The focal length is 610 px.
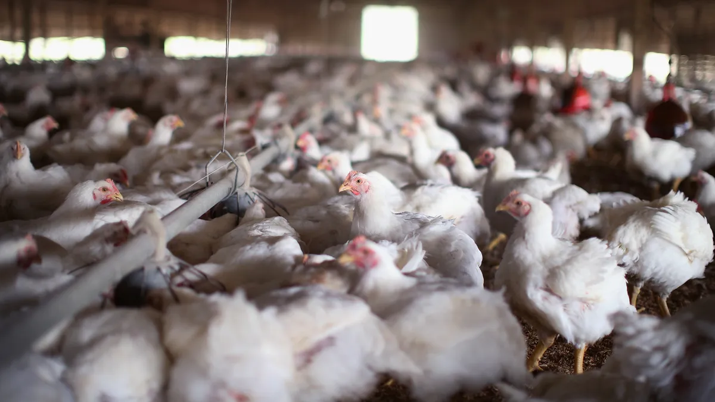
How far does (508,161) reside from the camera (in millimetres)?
4723

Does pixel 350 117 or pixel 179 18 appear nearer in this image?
pixel 350 117

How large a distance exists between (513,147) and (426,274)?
4.91 m

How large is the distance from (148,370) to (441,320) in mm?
1001

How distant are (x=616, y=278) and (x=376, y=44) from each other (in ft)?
88.7

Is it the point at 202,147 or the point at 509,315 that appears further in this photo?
the point at 202,147

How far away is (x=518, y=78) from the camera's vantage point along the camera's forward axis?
14438 mm

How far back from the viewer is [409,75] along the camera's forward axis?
521 inches

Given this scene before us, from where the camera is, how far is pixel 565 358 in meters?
3.29

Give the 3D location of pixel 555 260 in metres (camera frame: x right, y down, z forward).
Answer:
(0.93, 0.28, 2.88)

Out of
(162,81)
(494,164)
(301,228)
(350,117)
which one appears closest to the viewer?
(301,228)

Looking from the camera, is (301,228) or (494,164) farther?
(494,164)

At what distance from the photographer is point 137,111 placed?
1034 cm

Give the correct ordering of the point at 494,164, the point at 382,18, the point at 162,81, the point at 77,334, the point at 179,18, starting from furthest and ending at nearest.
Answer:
the point at 382,18 > the point at 179,18 > the point at 162,81 > the point at 494,164 > the point at 77,334

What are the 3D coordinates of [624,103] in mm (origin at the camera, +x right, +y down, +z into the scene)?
(4361, -1598, 9953)

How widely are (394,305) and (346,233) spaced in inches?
52.4

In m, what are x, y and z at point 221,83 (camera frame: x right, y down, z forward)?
(-2.69, -2.33, 12.09)

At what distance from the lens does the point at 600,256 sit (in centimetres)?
284

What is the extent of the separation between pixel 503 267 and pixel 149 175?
9.98 feet

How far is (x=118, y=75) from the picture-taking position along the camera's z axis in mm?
11906

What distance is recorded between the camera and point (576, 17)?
60.2ft

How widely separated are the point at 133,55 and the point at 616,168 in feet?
37.6

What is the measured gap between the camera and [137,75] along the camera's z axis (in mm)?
12227
